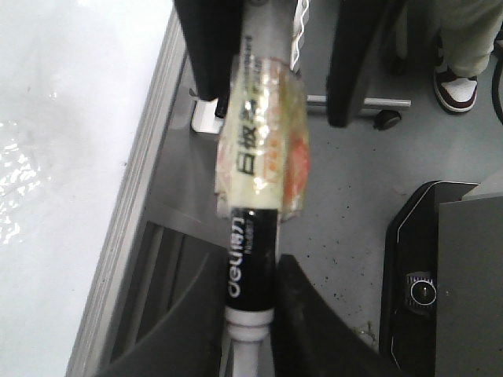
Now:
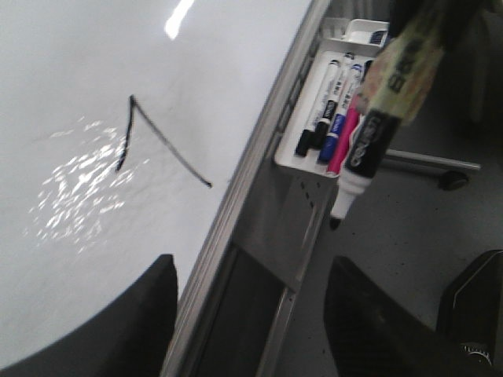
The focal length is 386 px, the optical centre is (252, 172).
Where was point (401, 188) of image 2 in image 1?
[339, 133]
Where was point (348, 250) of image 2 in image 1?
hidden
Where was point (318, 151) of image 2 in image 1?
hidden
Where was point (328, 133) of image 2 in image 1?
hidden
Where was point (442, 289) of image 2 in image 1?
[387, 225]
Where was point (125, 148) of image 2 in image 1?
out of view
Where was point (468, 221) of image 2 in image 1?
[404, 157]
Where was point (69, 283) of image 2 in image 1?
out of view
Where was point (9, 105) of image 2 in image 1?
out of view
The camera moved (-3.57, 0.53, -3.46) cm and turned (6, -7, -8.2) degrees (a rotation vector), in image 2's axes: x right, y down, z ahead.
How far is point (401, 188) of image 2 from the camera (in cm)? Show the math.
Match in image 1: (339, 133)
Lens distortion: small
Corrected for the turn = (339, 133) rotated by (-6, 7, 8.2) degrees = (392, 189)
Disparity in x = 392 − 401 = -9 px, too small to triangulate
Depth ≈ 111.1 cm
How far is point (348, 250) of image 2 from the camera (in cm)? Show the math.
Match in image 1: hidden, so can't triangulate
Depth ≈ 107.6 cm
